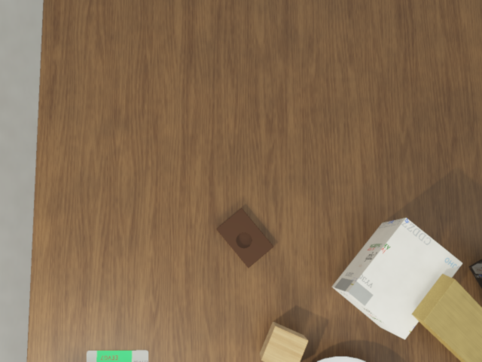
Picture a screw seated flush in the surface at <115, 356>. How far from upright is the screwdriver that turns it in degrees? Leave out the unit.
0

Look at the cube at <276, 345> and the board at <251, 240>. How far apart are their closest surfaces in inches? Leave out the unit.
3

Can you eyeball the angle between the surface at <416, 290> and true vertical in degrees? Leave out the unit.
90

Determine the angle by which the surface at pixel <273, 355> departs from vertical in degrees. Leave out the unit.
90

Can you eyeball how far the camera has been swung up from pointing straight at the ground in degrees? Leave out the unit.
8

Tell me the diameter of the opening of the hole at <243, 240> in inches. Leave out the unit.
1

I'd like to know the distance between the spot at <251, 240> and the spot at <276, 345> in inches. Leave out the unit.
6

